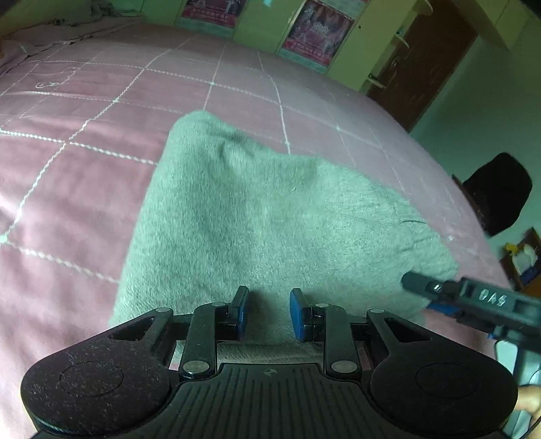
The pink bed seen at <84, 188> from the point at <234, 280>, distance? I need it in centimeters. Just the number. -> 17
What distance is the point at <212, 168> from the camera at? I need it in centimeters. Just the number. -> 21
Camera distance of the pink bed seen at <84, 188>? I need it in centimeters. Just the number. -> 18
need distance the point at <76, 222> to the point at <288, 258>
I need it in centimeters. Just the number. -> 18
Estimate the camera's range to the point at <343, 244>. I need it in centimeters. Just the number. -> 21
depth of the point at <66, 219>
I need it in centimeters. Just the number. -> 16
